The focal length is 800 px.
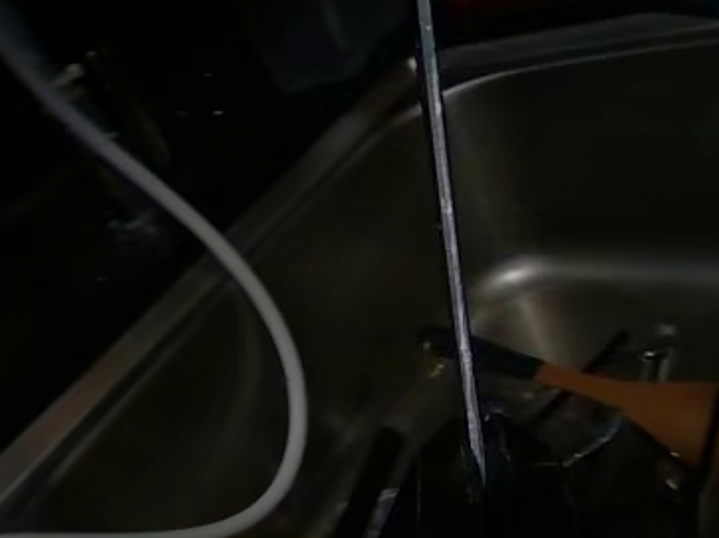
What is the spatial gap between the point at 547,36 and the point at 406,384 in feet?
0.936

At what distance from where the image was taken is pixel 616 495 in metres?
0.486

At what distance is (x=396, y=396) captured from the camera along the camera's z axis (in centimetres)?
62.7

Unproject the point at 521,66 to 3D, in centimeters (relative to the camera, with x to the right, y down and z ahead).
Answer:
(12.1, -15.1, 60.6)

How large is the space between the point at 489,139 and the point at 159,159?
26.1 cm

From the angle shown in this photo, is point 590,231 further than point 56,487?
Yes

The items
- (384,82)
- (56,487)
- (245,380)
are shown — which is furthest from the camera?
(384,82)

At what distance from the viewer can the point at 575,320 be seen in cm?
62.6

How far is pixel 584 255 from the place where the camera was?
0.643 m

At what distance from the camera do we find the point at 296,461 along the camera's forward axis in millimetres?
507

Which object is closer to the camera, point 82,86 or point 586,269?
point 82,86

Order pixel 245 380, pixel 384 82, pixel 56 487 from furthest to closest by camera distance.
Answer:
pixel 384 82
pixel 245 380
pixel 56 487

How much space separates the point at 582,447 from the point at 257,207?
27.6 centimetres

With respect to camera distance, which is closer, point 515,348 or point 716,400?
point 716,400

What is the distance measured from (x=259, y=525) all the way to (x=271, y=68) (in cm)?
36.5

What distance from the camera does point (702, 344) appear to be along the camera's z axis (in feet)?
1.827

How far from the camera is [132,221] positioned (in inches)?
21.74

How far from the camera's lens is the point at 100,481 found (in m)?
0.450

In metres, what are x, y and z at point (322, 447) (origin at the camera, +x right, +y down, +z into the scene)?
(-0.027, 0.132, 0.581)

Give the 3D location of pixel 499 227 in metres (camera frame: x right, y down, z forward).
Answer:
(0.115, -0.034, 0.656)

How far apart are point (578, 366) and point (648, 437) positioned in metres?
0.107

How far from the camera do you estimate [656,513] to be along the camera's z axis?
1.523ft

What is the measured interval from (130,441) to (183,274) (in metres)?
0.114
